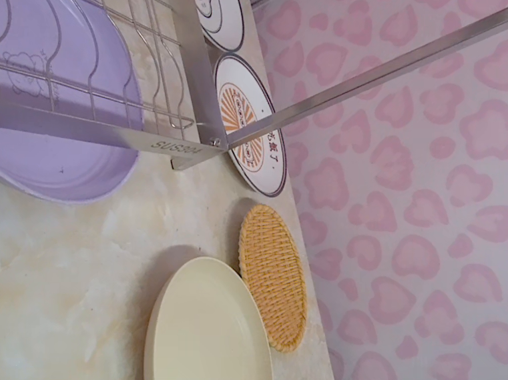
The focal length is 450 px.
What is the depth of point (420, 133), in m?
0.736
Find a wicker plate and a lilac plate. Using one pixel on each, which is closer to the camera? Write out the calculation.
Wicker plate: pixel (271, 267), depth ≈ 59.7 cm
Lilac plate: pixel (62, 37), depth ≈ 36.1 cm
Comparison: 36.1 < 59.7
Closer: lilac plate
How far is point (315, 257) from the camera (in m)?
0.809
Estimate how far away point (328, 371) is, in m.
0.701
